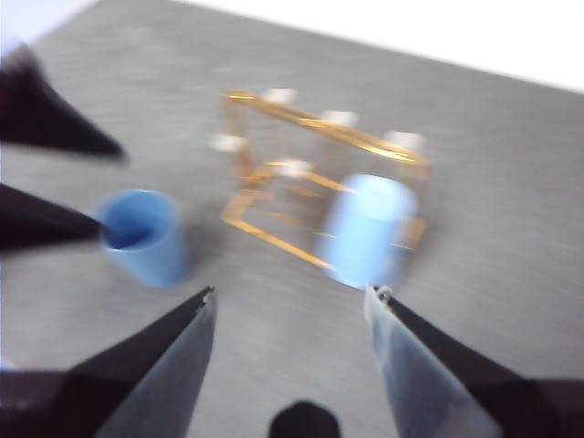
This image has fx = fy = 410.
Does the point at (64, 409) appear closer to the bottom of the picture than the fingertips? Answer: yes
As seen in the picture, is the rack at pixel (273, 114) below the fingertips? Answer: no
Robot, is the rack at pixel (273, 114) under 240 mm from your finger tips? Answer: no
